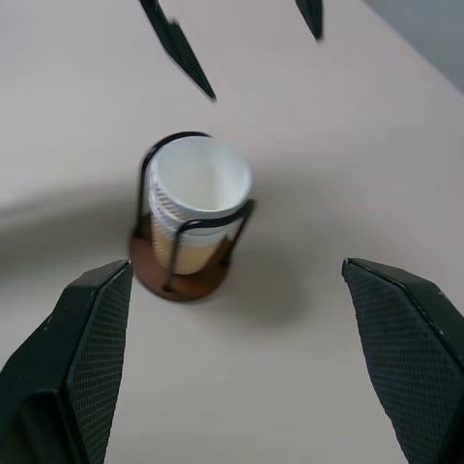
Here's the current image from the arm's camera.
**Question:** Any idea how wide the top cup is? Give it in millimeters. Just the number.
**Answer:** 73

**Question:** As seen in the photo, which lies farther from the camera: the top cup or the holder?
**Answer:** holder

